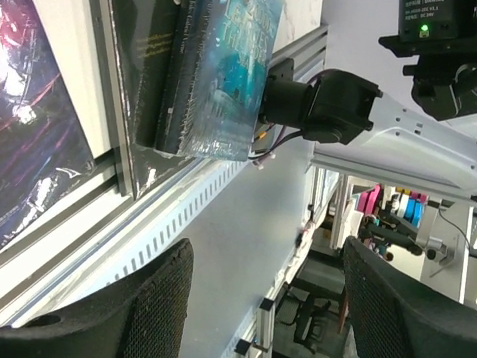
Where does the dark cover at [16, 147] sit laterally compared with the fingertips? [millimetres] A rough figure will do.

Left 138 mm.

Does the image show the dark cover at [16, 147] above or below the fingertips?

Above.

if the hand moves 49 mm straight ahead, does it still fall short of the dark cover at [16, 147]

Yep.

